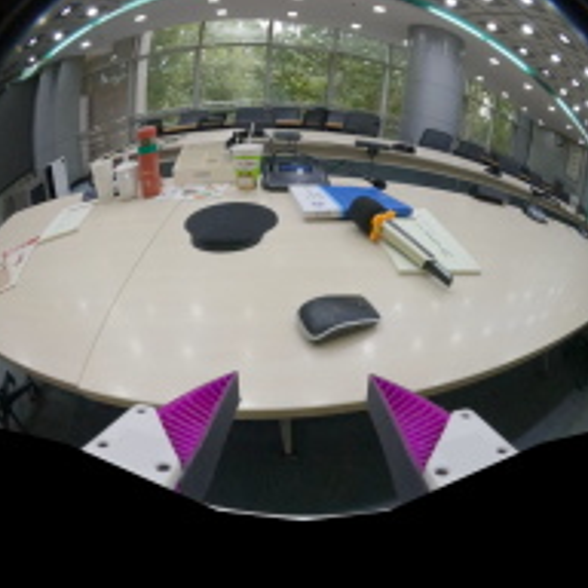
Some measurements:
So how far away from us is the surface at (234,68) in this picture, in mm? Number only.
3595
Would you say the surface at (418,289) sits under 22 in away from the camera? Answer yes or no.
Yes
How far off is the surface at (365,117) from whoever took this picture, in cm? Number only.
268.7
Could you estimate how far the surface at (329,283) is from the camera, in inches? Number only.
16.5
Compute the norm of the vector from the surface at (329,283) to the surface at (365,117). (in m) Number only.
3.220
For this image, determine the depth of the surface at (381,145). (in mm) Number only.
1686
